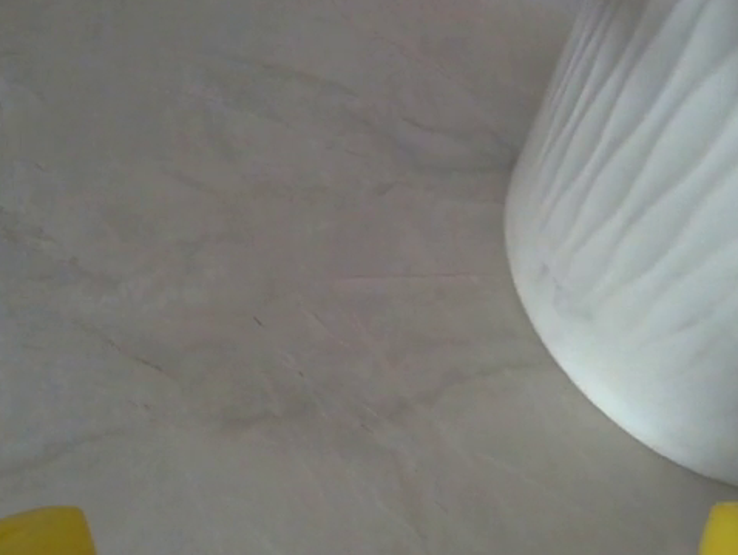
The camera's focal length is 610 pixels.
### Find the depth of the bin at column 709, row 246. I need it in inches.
6.5

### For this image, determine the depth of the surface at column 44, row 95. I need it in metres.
0.285

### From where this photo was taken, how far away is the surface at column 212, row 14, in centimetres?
33.1

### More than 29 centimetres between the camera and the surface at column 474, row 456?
No

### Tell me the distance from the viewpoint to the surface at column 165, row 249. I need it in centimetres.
25.2

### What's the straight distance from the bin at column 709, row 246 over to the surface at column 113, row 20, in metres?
0.297

